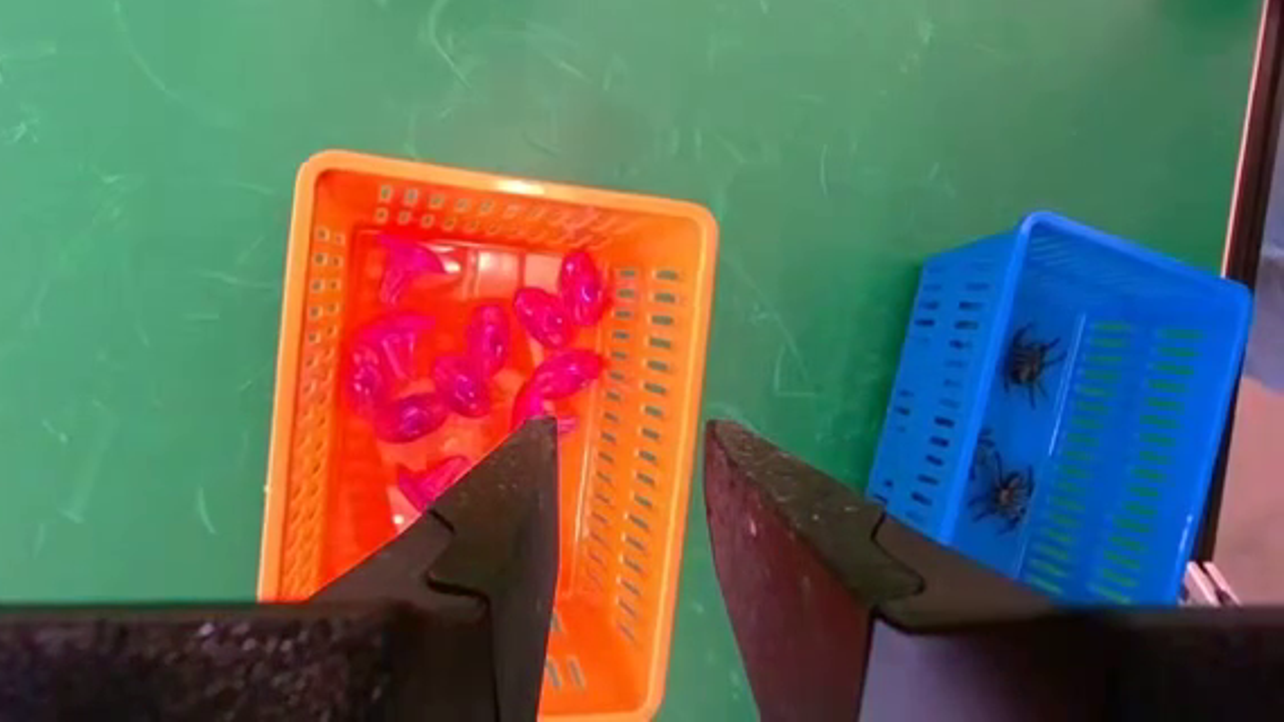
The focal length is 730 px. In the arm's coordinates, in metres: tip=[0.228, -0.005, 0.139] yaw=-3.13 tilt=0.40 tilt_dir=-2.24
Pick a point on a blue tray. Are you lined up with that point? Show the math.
Blue tray: at (1104, 296)
Where the gripper would land: (492, 364)
Error right in the picture ≈ 0.246 m
Error up in the picture ≈ 0.021 m
Picture right, in the arm's axes = (cos(yaw), sin(yaw)) = (cos(-3.13), sin(-3.13)) = (-1.000, -0.012)
Picture up, in the arm's axes = (-sin(yaw), cos(yaw)) = (0.012, -1.000)
Move = error right * picture right + error up * picture up = 0.246 * (-1.000, -0.012) + 0.021 * (0.012, -1.000) = (-0.246, -0.024) m
Goal = tip + move = (0.228, -0.005) + (-0.246, -0.024) = (-0.018, -0.029) m
Length of the move = sqrt((-0.246)^2 + (-0.024)^2) = 0.247 m
Lined up (within 0.02 m)? 0.247 >= 0.02, so no
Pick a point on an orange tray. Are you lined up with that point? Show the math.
Orange tray: at (664, 398)
Where the gripper would land: (492, 364)
Error right in the picture ≈ 0.046 m
Error up in the picture ≈ -0.008 m
Picture right, in the arm's axes = (cos(yaw), sin(yaw)) = (cos(-3.13), sin(-3.13)) = (-1.000, -0.012)
Picture up, in the arm's axes = (-sin(yaw), cos(yaw)) = (0.012, -1.000)
Move = error right * picture right + error up * picture up = 0.046 * (-1.000, -0.012) + (-0.008) * (0.012, -1.000) = (-0.046, 0.007) m
Goal = tip + move = (0.228, -0.005) + (-0.046, 0.007) = (0.182, 0.002) m
Length of the move = sqrt((-0.046)^2 + 0.007^2) = 0.047 m
Lined up (within 0.02 m)? 0.047 >= 0.02, so no
